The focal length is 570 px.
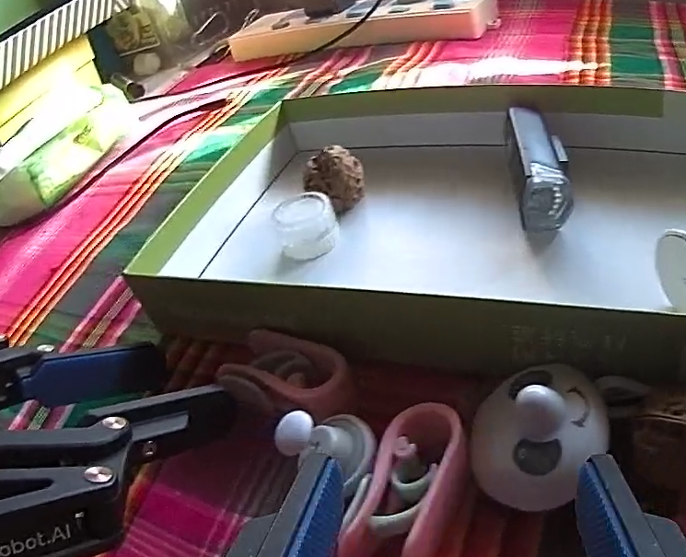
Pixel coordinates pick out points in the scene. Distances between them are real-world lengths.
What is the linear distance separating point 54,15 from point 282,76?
240mm

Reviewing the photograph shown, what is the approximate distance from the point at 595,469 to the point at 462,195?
17.0cm

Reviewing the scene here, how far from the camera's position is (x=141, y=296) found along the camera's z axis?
0.732 feet

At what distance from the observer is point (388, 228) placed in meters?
0.248

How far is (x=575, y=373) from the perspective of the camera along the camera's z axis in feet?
0.483

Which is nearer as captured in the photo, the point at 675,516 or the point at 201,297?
the point at 675,516

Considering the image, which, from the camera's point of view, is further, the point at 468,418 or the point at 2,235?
the point at 2,235

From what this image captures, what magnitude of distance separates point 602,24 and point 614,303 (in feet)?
1.098

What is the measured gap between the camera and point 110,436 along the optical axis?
135 mm

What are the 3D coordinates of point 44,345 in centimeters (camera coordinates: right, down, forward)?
(-15.9, 3.1, 26.9)

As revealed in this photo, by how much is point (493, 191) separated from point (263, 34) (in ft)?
1.171

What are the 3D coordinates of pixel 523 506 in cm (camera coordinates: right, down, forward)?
(4.5, 5.8, 13.1)

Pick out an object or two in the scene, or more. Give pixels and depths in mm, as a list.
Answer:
- brown nut (680,435): 119 mm

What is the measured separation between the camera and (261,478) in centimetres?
17.4

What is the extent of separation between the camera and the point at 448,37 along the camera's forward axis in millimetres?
429

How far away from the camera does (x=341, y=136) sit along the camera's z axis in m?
0.309

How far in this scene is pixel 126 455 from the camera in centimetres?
13.7

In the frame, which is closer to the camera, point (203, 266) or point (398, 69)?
point (203, 266)
